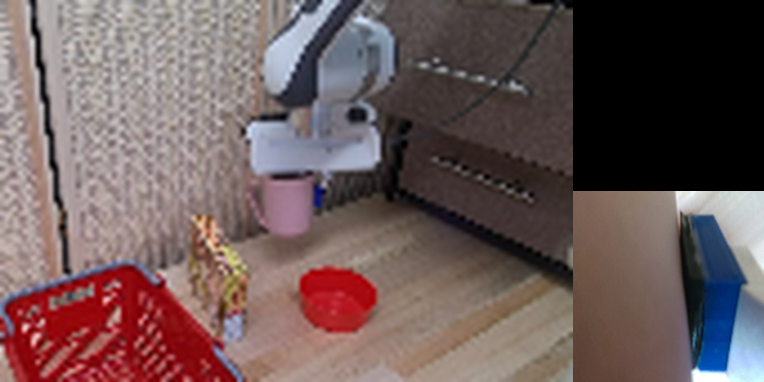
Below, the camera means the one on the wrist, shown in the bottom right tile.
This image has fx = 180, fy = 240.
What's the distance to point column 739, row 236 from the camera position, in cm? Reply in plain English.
Point column 739, row 236 lies at roughly 21.8cm from the camera.
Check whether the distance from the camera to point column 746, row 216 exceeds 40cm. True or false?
false
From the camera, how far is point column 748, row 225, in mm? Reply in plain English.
From where the picture was taken, point column 748, row 225 is about 213mm away.
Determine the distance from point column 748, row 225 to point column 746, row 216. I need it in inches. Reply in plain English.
Measured in 3D, the distance from point column 748, row 225 to point column 746, row 216 is 0.3in.
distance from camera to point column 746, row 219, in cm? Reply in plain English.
Point column 746, row 219 is at a depth of 20.9cm.
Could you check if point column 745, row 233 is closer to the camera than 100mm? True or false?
false
